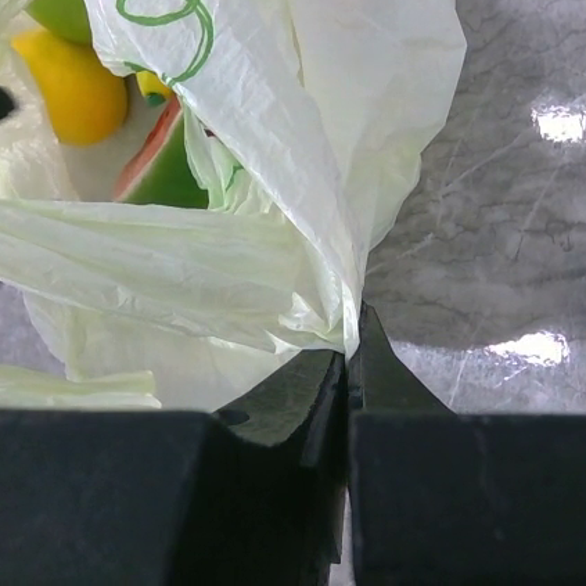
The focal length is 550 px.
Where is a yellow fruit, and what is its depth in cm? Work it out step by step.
Position in the image: (87, 100)
Edges: (54, 34), (104, 138)
Span in the image = √((104 - 54)² + (138 - 34)²) = 115 px
Real span ≈ 6.4 cm
Depth = focal length · real span / span in the image = 550 · 6.4 / 115 = 30.6 cm
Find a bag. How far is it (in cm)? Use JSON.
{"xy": [305, 39], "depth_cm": 15.7}
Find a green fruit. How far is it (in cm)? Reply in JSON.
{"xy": [60, 7], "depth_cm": 26.2}
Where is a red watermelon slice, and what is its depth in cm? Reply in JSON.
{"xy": [158, 178], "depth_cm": 25.9}
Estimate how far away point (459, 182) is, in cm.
23.0
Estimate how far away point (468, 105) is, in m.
0.23
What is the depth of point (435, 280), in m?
0.24
